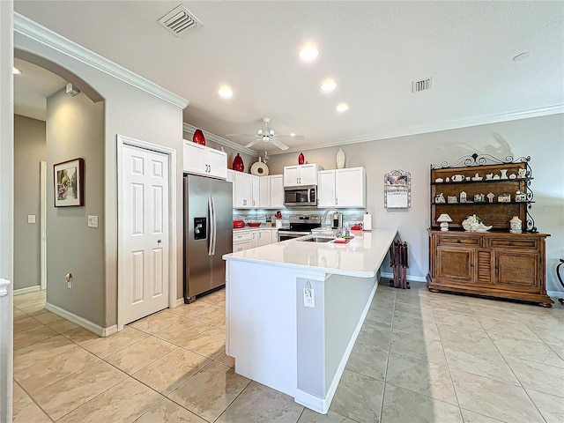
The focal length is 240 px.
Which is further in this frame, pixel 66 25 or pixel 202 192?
pixel 202 192

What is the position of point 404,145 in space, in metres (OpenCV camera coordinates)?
(2.21, -1.19, 4.29)

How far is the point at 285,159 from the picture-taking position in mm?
5535

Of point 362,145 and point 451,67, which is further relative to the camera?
point 362,145

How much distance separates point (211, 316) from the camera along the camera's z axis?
2818 mm

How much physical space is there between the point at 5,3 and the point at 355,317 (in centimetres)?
298

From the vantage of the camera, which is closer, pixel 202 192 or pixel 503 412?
pixel 503 412

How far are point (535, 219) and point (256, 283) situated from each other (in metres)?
4.28

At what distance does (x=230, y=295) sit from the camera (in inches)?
73.5

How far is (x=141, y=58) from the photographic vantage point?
2260 mm

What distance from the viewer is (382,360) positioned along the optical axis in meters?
1.99

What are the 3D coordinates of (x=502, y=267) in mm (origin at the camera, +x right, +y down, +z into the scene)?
(3007, 762, 3232)

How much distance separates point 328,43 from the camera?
205 centimetres

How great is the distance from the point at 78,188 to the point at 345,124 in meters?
3.79

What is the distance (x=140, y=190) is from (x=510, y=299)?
4982 millimetres

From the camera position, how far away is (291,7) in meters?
1.68

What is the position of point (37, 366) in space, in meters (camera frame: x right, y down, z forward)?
(-1.98, 1.25, 1.92)

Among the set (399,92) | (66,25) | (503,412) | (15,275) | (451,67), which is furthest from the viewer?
(15,275)

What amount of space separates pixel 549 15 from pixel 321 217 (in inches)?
154

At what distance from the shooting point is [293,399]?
158cm

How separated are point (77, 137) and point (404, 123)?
458 centimetres

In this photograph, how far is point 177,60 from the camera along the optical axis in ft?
7.48

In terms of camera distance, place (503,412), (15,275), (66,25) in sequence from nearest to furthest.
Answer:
(503,412) < (66,25) < (15,275)
